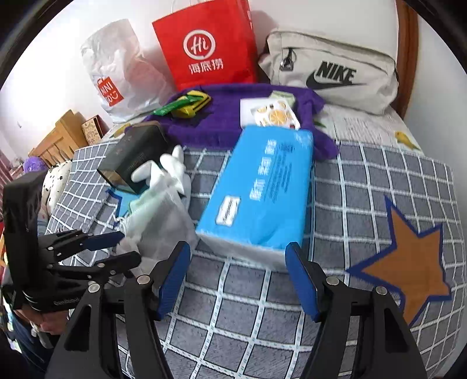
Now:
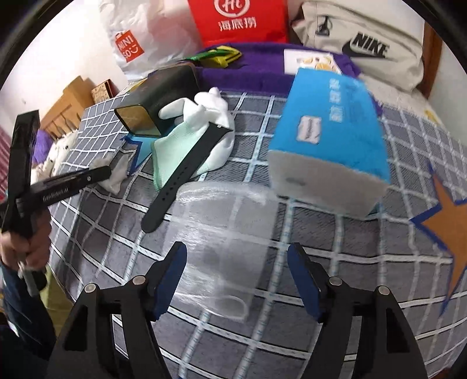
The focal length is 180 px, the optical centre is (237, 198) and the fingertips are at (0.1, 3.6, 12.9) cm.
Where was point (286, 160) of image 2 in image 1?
[210, 238]
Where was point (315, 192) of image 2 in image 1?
[244, 255]
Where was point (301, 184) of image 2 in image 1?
[232, 249]
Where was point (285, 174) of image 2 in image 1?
[216, 244]
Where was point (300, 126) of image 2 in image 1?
[221, 207]
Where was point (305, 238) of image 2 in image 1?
[236, 290]
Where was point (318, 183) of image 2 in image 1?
[240, 252]
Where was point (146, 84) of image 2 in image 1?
[120, 147]
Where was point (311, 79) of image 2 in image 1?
[250, 143]
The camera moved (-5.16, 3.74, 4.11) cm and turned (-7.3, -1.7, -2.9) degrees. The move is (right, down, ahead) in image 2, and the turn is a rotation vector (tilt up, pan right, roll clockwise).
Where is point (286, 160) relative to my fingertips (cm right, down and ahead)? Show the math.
Same point in image 1: (210, 238)
Lens distortion: small
Corrected for the turn = (210, 238) rotated by (7.3, 1.7, 2.9) degrees = (215, 213)
Shift in x = 215 - 286 = -71 px
Pixels from centre = 215 - 237 = -22 px
Depth = (focal length × move right - pixels from centre × move ahead) / shift = (180 × (-5.16) - (-22) × 4.11) / (-71) = (-928.8 - (-90.42)) / (-71) = -838.38 / (-71) = 11.8 cm
Right of the camera ≈ 3.4 cm
Down from the camera ≈ -2.6 cm
Offset = (right, down, depth) - fingertips = (3.4, -2.6, 11.8) - (0.1, 3.6, 12.9) = (3.3, -6.2, -1.1) cm
Between the fingers? no
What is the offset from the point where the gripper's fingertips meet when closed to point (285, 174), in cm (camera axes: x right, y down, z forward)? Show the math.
Same point in image 1: (216, 244)
Lens distortion: small
Corrected for the turn = (216, 244) rotated by (7.3, 1.7, 2.9) degrees = (220, 219)
Shift in x = 220 - 285 = -65 px
Pixels from centre = 220 - 237 = -17 px
Depth = (focal length × move right - pixels from centre × move ahead) / shift = (180 × (-5.16) - (-17) × 4.11) / (-65) = (-928.8 - (-69.87)) / (-65) = -858.93 / (-65) = 13.2 cm
Right of the camera = (x - centre x) × depth / focal length = (285 - 237) × 13.2 / 180 = 3.5 cm
Down from the camera = (y - centre y) × depth / focal length = (174 - 198) × 13.2 / 180 = -1.8 cm
Offset = (right, down, depth) - fingertips = (3.5, -1.8, 13.2) - (0.1, 3.6, 12.9) = (3.4, -5.4, 0.3) cm
Between the fingers? no
